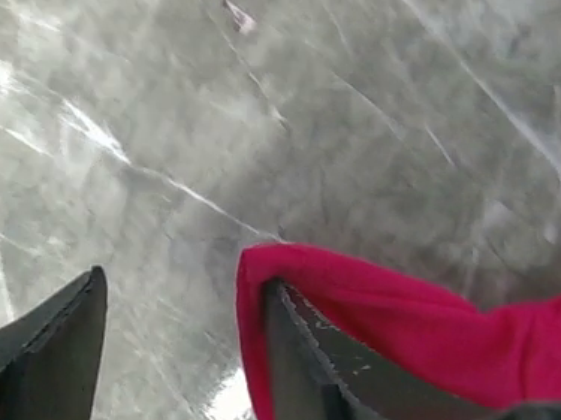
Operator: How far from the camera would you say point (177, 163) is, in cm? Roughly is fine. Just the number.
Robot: 19
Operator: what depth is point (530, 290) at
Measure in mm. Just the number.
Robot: 167
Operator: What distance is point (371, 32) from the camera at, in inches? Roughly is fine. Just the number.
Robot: 7
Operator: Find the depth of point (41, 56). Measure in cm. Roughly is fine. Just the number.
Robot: 20
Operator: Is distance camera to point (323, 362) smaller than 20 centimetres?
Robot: yes
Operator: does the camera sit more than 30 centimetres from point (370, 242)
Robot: no
